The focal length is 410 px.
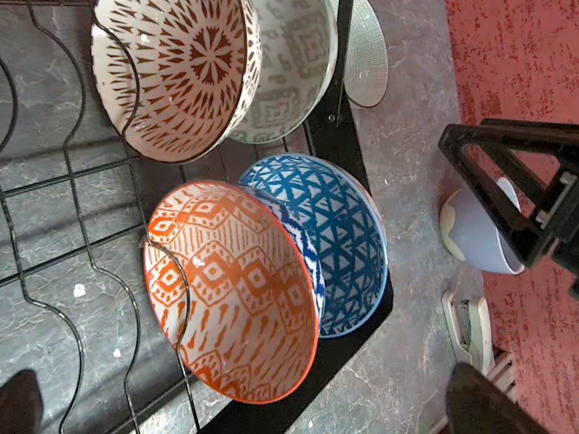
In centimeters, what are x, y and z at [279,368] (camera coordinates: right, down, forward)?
(-0.7, 7.6, 23.9)

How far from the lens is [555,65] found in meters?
0.67

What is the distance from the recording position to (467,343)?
0.60 meters

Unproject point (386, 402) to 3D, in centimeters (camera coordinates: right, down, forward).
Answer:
(9.7, 17.7, 47.4)

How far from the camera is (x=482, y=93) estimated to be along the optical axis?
2.445 ft

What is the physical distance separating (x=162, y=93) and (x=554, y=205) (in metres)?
0.22

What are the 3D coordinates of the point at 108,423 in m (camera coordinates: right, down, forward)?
(-0.107, 0.111, 0.245)

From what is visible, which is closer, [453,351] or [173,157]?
[173,157]

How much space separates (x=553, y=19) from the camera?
66.7cm

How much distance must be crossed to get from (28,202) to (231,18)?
14.9 cm

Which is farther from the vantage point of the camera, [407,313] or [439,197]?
[439,197]

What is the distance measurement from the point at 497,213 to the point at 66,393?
25.1 cm

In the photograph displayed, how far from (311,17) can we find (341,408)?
1.064ft

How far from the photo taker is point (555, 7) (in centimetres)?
66.4

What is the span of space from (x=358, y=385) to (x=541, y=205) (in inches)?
10.77

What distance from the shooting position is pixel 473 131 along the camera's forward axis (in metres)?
0.24

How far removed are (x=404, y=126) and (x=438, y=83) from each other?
0.14 metres

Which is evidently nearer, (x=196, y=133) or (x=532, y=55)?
(x=196, y=133)

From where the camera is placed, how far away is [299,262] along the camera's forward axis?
0.20 m

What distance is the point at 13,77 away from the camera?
0.671ft

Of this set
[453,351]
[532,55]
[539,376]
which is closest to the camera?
[453,351]

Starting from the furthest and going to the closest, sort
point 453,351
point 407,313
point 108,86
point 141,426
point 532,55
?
point 532,55
point 453,351
point 407,313
point 141,426
point 108,86

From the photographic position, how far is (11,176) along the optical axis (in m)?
0.20
